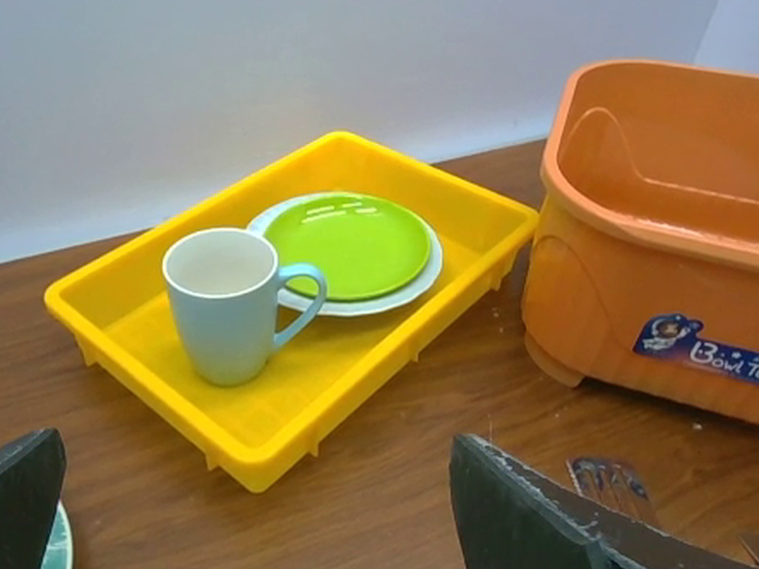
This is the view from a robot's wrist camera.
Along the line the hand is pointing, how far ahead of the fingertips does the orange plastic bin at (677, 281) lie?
Something like 22.2 cm.
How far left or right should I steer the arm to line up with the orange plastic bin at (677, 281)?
Maybe 25.3 cm right.
